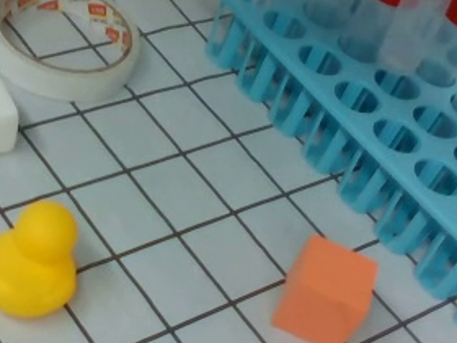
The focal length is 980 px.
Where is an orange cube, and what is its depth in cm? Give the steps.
Location: (328, 288)
Edge pixels: (306, 341), (347, 250)
Size in the image = sqrt((347 - 306)^2 + (341 - 250)^2) = 100 px
Physical size ≈ 4.9 cm
Depth = focal length * physical size / size in the image = 980 * 4.9 / 100 = 48.0 cm
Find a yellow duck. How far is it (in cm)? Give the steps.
Location: (28, 270)
Edge pixels: (26, 208), (26, 317)
Size in the image = 317 - 208 = 109 px
Physical size ≈ 5.0 cm
Depth = focal length * physical size / size in the image = 980 * 5.0 / 109 = 45.0 cm
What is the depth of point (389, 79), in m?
0.56
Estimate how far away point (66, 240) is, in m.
0.45
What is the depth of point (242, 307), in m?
0.49
